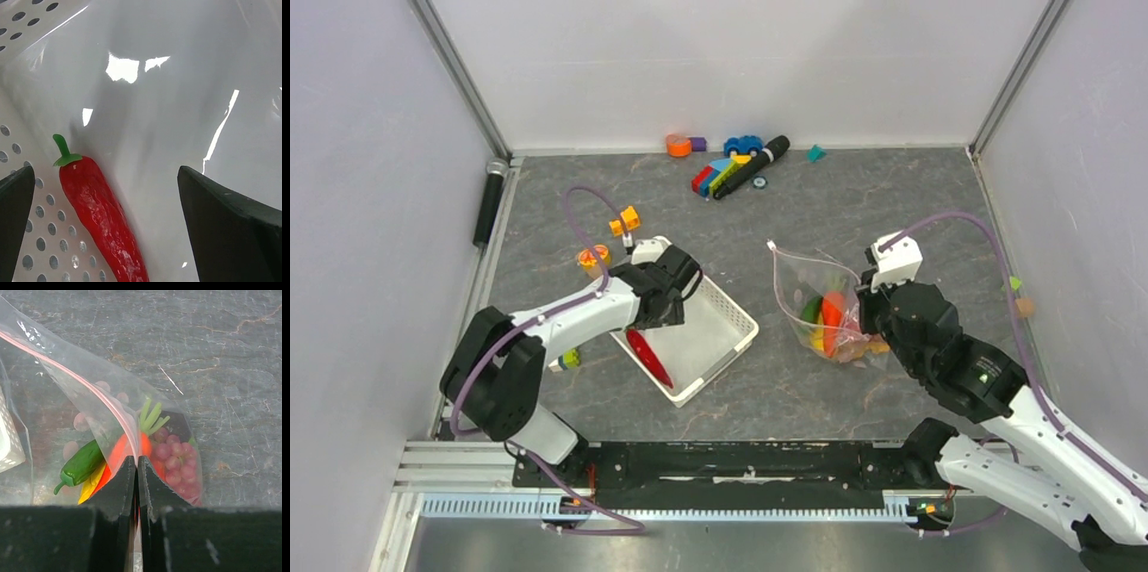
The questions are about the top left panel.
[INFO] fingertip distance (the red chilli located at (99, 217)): 1.9in
